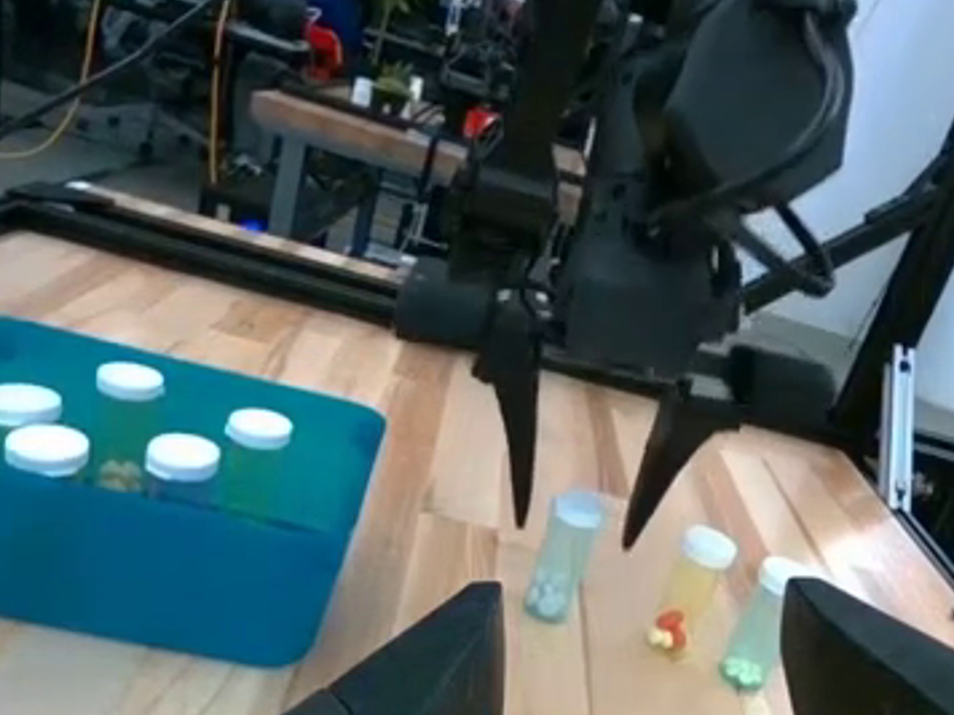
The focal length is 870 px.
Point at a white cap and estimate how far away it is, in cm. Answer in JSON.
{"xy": [183, 456], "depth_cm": 33.5}
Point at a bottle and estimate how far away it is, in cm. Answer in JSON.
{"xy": [708, 544], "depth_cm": 41.1}
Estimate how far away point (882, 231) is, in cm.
72.5
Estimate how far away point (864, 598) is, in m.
0.55
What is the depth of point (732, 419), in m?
0.38
